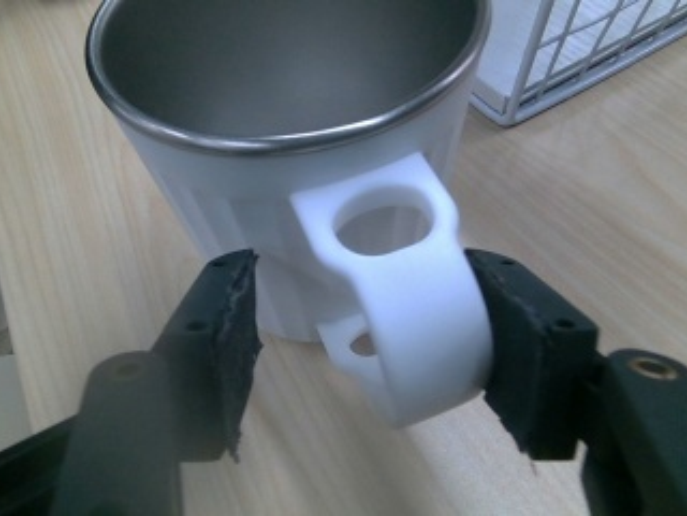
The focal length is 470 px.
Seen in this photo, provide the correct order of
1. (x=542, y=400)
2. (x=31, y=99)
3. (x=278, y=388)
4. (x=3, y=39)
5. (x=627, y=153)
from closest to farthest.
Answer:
1. (x=542, y=400)
2. (x=278, y=388)
3. (x=627, y=153)
4. (x=31, y=99)
5. (x=3, y=39)

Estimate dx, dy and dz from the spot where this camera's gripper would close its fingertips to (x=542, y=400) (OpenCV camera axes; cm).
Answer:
(2.8, 1.6, -3.9)

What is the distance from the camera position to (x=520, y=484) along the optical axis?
141 mm

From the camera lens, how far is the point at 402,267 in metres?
0.079

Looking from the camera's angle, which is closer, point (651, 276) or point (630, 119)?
point (651, 276)

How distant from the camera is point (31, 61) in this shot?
0.267 metres

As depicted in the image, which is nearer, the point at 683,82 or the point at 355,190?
the point at 355,190

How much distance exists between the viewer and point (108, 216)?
202 millimetres

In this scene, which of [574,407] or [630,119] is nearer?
[574,407]

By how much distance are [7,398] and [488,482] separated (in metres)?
0.241

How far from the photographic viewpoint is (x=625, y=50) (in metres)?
0.231

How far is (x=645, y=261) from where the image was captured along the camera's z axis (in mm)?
178

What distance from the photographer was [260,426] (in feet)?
0.500

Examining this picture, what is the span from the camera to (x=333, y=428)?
5.95 inches

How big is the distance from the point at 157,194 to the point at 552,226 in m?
0.168

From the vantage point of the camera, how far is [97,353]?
16.8 centimetres

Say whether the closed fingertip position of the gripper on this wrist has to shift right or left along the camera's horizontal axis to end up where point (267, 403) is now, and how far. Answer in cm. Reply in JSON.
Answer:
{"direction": "left", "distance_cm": 2.8}

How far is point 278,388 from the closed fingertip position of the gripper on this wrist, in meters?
0.065

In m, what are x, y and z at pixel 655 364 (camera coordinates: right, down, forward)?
(0.044, 0.015, 0.068)

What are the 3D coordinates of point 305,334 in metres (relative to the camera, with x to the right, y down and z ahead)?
(-0.013, 0.025, 0.154)

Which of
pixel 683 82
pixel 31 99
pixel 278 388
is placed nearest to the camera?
pixel 278 388

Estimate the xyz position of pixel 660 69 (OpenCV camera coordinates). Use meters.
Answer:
(0.152, -0.090, 0.231)

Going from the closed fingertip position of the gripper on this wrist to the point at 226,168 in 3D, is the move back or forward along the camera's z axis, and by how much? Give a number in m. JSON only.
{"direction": "back", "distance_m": 0.028}

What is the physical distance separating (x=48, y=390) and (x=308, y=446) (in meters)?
0.097

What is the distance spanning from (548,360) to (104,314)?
0.534ft

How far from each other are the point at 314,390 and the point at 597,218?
0.129m

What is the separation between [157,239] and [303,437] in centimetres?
10.3
